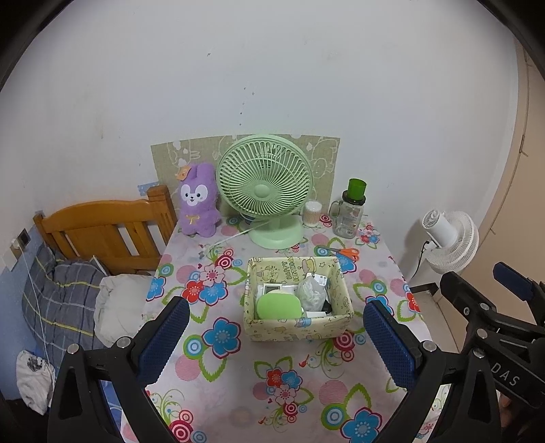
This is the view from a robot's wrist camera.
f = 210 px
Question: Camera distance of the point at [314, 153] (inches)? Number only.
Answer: 24.1

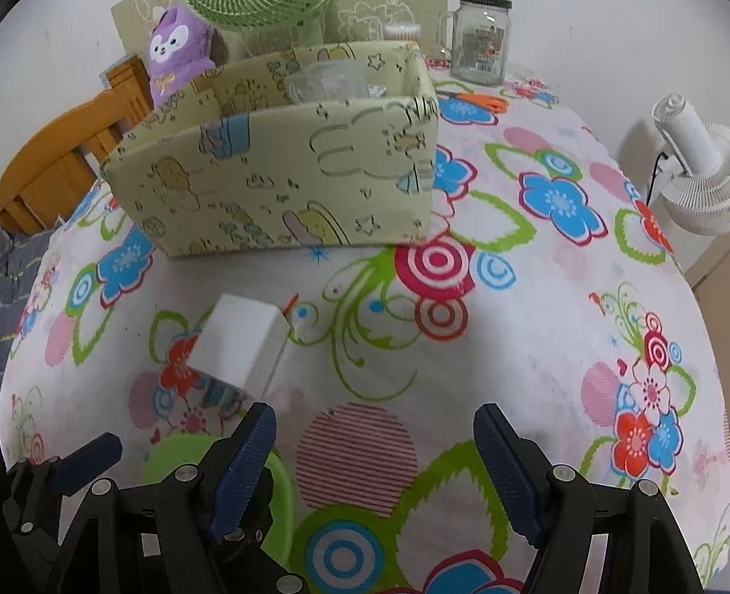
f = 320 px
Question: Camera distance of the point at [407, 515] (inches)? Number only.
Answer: 4.7

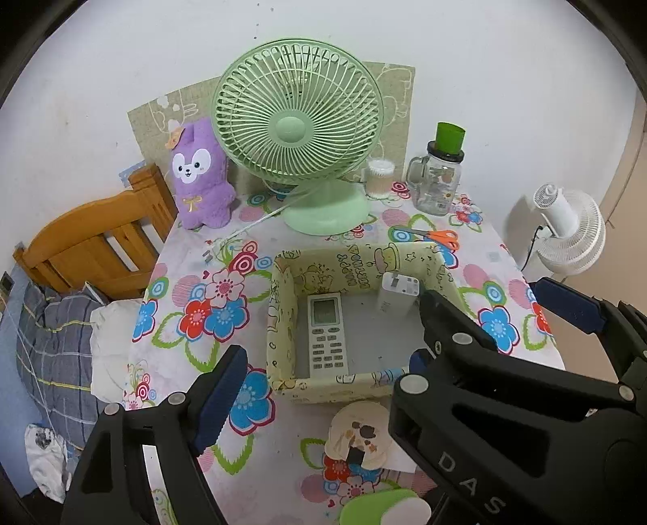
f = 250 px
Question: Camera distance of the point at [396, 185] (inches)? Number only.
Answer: 21.1

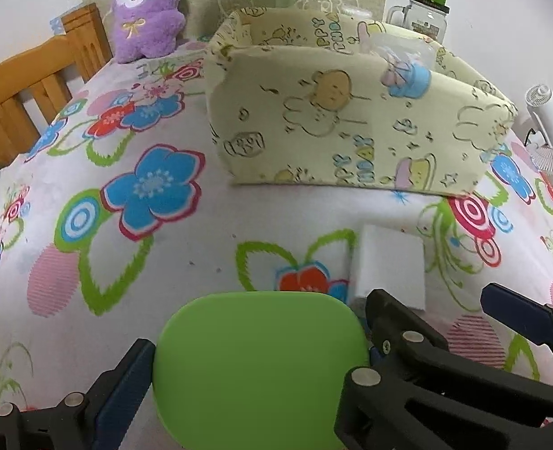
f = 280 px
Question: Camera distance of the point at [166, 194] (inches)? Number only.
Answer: 7.5

